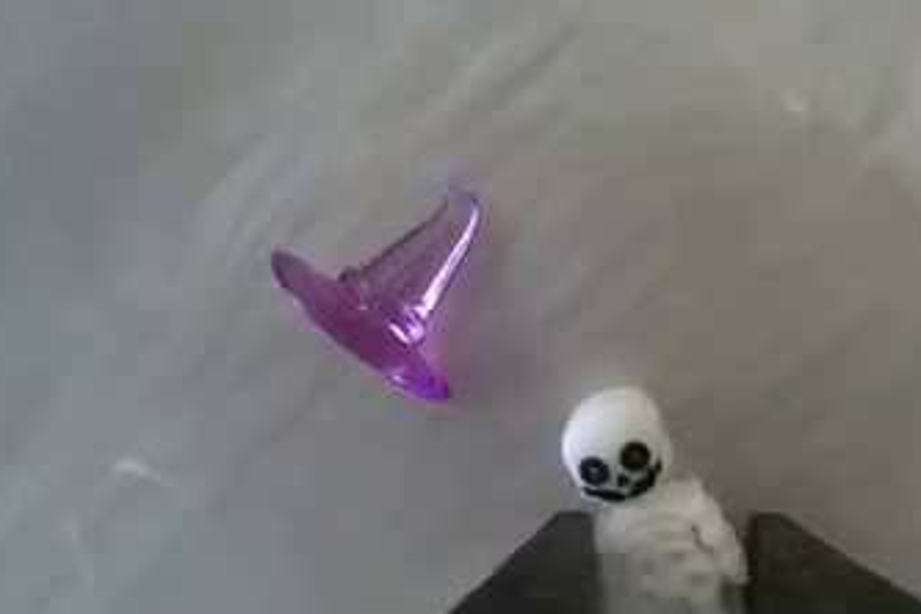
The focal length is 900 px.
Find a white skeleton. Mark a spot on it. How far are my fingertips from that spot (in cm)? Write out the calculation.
Where the fingertips would meet: pixel (671, 552), depth ≈ 11.0 cm
White skeleton: pixel (665, 529), depth ≈ 10.0 cm
Forward = object depth - fingertip depth = 10.0 - 11.0 = -1.0 cm
Right of the fingertips ≈ -0.2 cm
Down from the fingertips ≈ -0.4 cm
Distance = √(forward² + right² + down²) = √((-1.0)² + (-0.2)² + (-0.4)²) = 1.1 cm
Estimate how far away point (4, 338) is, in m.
0.106
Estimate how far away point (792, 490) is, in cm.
10.7
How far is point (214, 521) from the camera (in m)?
0.110
